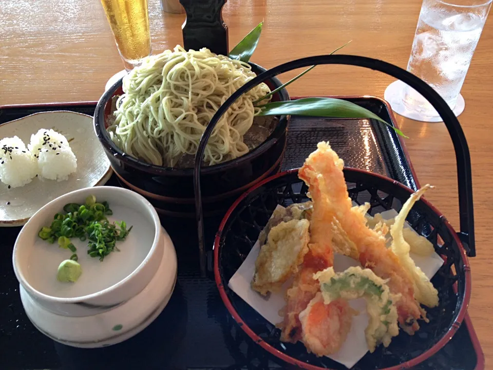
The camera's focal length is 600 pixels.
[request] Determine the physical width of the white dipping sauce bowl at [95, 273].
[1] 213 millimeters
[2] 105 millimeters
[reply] [2]
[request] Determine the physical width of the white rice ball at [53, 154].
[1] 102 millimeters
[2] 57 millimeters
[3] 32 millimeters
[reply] [3]
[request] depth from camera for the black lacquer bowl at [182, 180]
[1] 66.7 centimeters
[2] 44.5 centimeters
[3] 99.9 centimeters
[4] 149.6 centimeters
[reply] [2]
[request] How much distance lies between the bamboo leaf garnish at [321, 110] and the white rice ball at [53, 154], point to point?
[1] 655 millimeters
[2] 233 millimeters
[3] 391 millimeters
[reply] [2]
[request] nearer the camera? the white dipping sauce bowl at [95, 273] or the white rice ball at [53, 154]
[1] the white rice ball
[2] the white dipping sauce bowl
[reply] [2]
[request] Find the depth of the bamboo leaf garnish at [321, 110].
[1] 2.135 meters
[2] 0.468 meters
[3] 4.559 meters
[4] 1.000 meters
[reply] [2]
